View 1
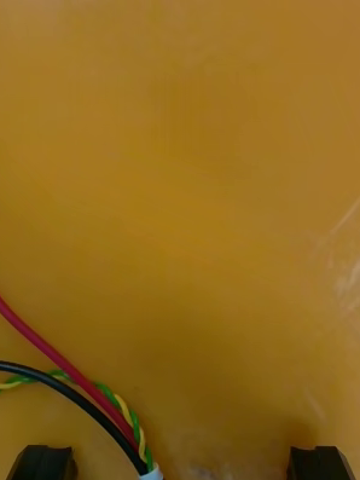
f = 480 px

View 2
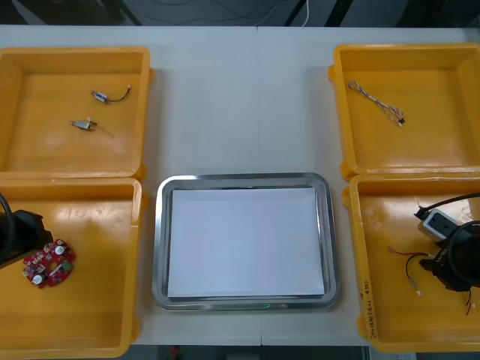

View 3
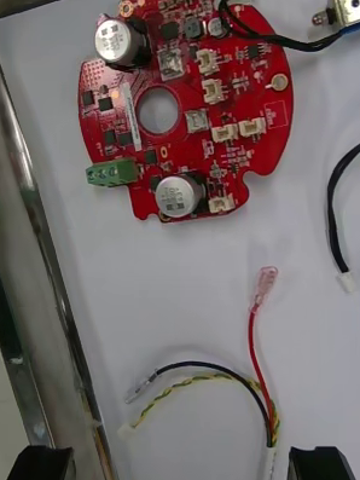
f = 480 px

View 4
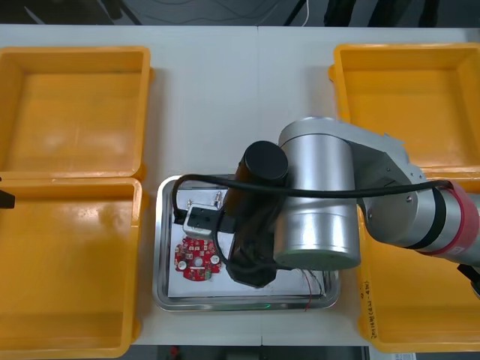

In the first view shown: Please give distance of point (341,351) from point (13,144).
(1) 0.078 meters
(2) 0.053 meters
(1)

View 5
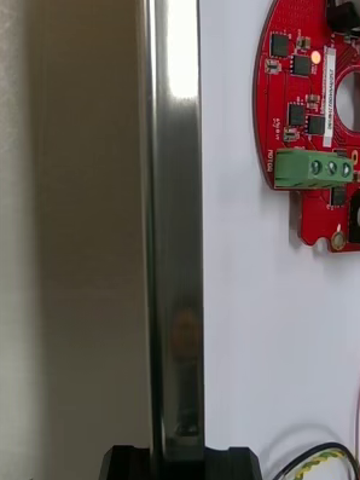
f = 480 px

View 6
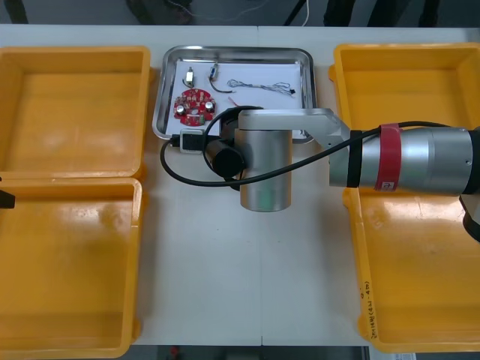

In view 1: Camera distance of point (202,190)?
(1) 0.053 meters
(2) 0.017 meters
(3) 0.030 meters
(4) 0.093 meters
(4)

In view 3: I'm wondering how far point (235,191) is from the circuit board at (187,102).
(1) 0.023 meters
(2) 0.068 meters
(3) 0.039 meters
(3)

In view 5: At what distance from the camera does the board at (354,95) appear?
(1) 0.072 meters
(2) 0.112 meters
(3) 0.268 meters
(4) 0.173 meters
(4)

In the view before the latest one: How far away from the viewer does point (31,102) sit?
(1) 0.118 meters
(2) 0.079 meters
(1)

